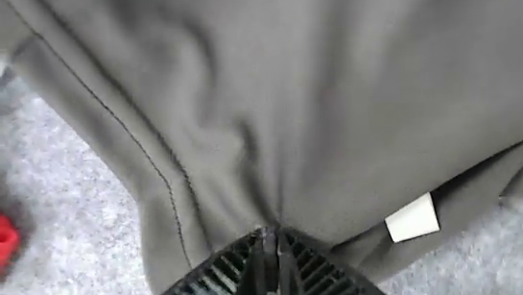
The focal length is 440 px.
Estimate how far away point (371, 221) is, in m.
0.133
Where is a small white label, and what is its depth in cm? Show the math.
Location: (413, 218)
Opposite edges: (386, 226), (434, 211)
Apparent span = sqrt((434 - 386)^2 + (226 - 211)^2) = 50 px
Physical span ≈ 1.5 cm
Depth = focal length * physical span / apparent span = 440 * 1.5 / 50 = 13.2 cm
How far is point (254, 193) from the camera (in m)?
0.139
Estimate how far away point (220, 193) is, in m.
0.140
